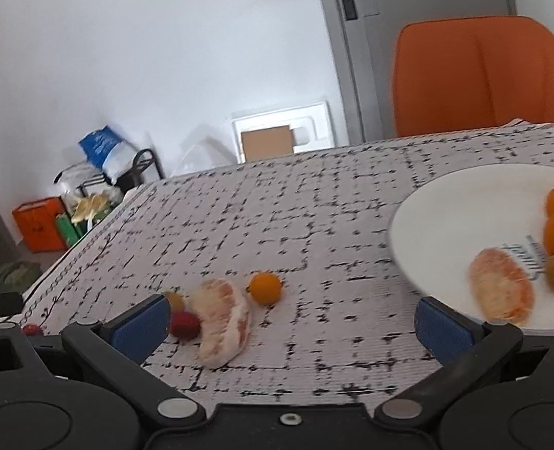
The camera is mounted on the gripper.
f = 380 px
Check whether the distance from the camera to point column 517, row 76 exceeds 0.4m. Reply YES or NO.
YES
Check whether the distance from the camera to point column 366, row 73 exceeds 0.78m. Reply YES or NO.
YES
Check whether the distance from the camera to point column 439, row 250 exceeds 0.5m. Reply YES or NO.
NO
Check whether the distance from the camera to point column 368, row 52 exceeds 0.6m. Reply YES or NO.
YES
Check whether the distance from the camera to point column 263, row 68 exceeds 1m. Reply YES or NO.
YES
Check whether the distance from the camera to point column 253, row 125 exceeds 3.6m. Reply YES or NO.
NO
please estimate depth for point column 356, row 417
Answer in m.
around 0.06m
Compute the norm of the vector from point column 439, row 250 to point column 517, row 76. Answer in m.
around 0.65m
